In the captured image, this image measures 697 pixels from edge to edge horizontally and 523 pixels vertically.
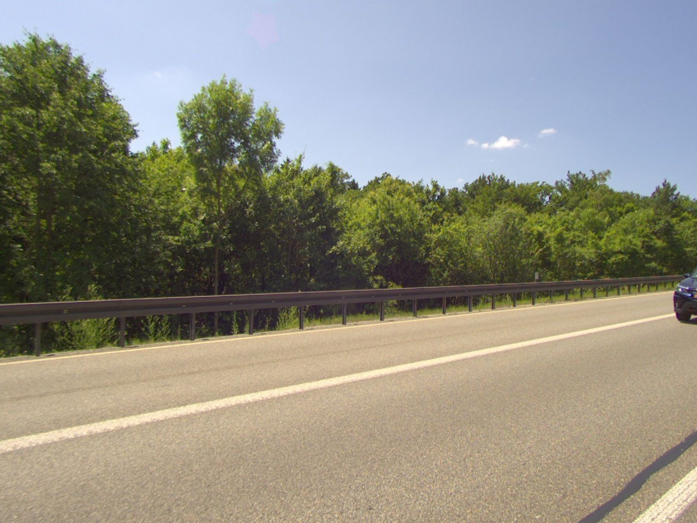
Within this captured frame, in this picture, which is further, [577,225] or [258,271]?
[577,225]

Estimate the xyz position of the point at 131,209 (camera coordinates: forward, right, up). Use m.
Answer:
(15.51, -6.91, 1.60)

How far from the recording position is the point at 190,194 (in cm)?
1671

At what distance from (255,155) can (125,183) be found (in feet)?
15.3

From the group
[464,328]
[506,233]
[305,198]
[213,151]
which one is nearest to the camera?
[464,328]

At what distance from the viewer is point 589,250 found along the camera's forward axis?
37.1 metres

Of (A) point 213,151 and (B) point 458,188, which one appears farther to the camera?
(B) point 458,188

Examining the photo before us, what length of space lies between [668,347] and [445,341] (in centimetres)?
389

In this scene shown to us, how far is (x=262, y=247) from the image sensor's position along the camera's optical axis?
60.8ft

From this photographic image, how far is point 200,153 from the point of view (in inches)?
673

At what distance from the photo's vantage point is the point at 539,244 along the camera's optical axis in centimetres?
3090

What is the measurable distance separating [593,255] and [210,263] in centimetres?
2958

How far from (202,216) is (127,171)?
4.08m

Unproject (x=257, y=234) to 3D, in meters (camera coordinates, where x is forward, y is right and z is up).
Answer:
(20.72, -3.87, 1.09)

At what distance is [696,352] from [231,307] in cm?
840

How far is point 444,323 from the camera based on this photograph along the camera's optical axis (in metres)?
11.8

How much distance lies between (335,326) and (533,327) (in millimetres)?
4446

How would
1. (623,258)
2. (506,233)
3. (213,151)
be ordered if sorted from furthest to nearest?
(623,258) → (506,233) → (213,151)

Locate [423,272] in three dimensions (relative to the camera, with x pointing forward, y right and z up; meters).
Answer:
(26.37, 4.03, -0.56)

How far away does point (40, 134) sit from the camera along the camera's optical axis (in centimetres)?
1313

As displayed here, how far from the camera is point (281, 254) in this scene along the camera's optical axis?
20137 millimetres

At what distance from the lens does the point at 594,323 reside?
38.9 ft

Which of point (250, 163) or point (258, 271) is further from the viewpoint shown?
point (258, 271)
